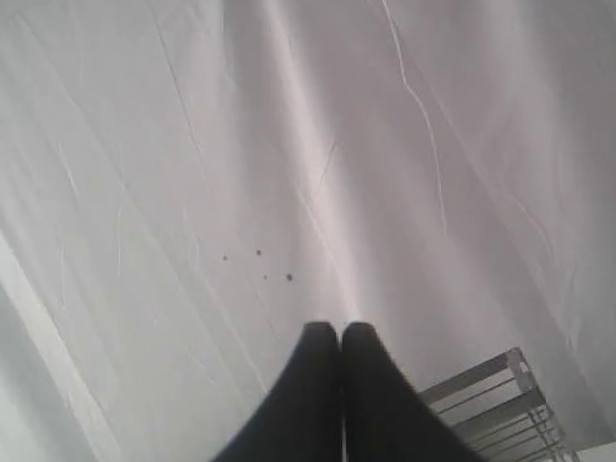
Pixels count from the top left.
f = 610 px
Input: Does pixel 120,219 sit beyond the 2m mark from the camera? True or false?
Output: false
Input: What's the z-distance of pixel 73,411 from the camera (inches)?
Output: 44
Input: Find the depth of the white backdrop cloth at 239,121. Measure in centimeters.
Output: 94
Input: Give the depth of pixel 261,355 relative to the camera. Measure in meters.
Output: 0.98
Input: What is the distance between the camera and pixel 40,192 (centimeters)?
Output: 108
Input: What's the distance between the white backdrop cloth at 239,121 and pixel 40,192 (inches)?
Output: 15
